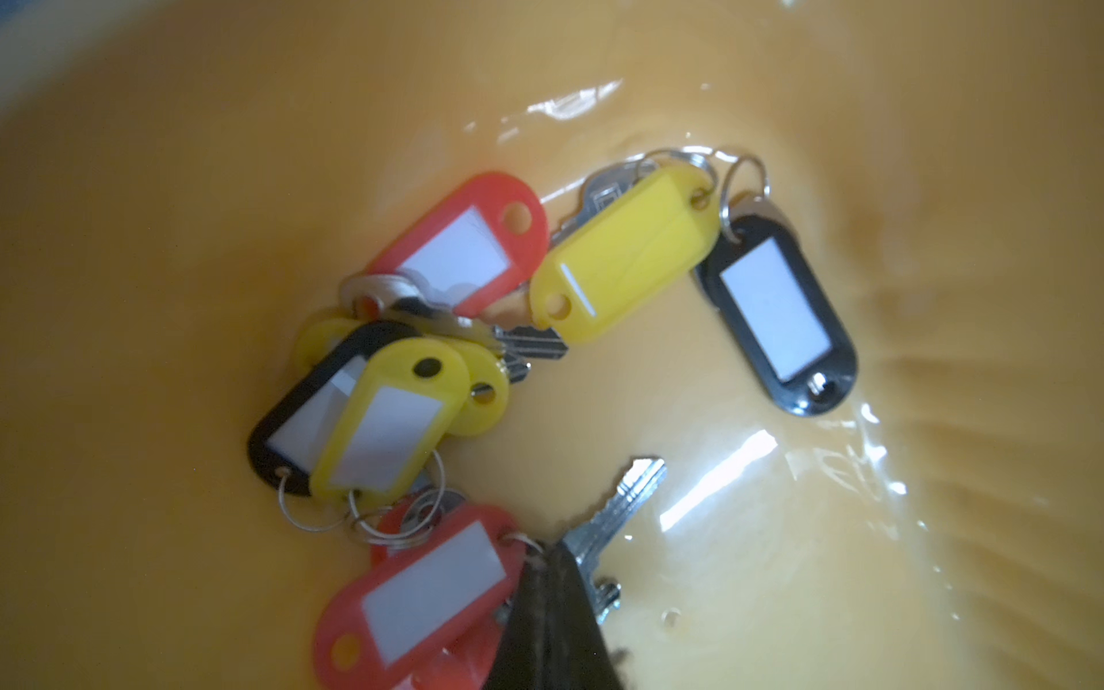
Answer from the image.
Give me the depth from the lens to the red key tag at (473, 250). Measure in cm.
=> 8.3 centimeters
